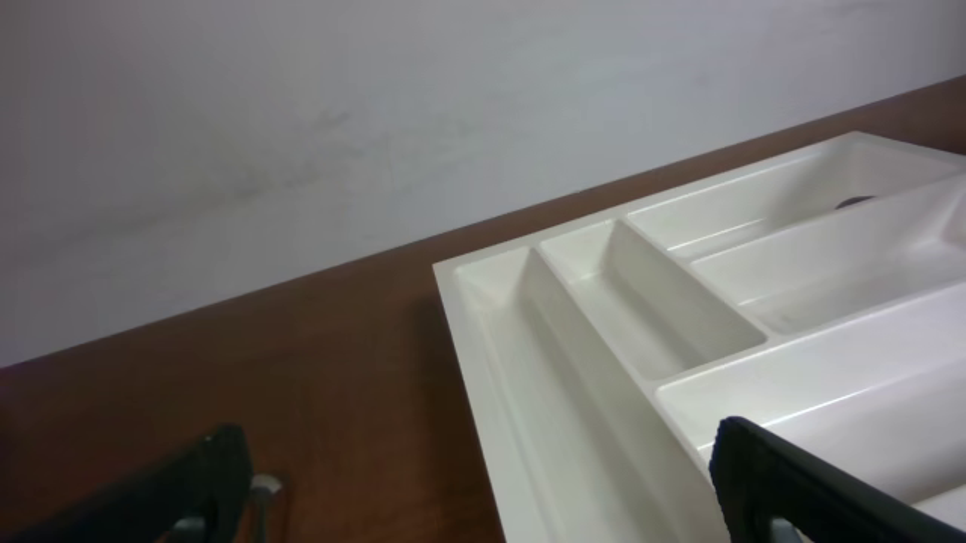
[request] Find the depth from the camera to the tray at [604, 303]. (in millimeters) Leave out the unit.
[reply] 419
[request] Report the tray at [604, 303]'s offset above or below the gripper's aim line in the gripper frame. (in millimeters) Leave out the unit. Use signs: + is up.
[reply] -136
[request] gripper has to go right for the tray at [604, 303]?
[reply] Yep.
